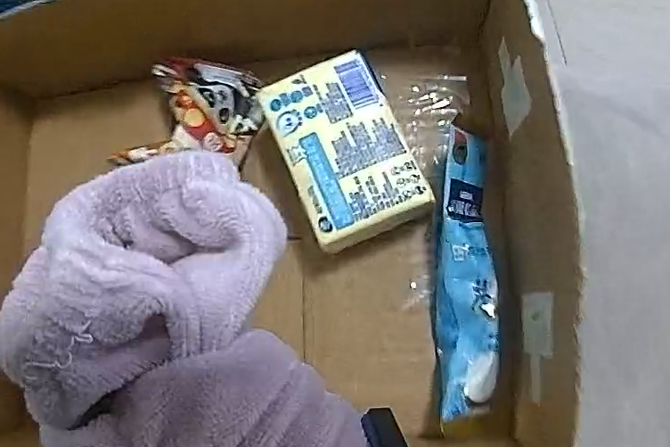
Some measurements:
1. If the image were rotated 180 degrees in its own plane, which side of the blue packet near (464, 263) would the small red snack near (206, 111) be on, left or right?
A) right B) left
A
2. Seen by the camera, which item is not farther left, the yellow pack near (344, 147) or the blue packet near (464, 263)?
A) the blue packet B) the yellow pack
A
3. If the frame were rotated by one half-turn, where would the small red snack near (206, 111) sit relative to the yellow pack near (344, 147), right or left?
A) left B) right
B
